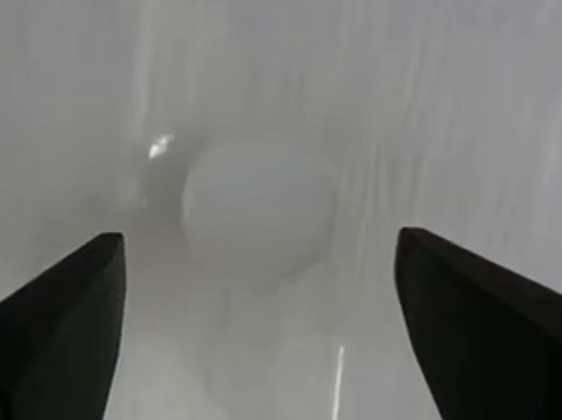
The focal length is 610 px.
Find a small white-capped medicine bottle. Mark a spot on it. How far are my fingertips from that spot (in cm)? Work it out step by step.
Where the fingertips would meet: at (271, 263), depth ≈ 10.9 cm
Small white-capped medicine bottle: at (257, 209), depth ≈ 14.0 cm
Forward = object depth − fingertip depth = 14.0 − 10.9 = 3.1 cm
Right of the fingertips ≈ 0.0 cm
Down from the fingertips ≈ -0.7 cm
Straight-line distance = √(forward² + right² + down²) = √(3.1² + 0.0² + (-0.7)²) = 3.2 cm
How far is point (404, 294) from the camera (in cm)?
10.7
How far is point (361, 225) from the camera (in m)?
0.143
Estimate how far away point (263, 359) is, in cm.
14.1
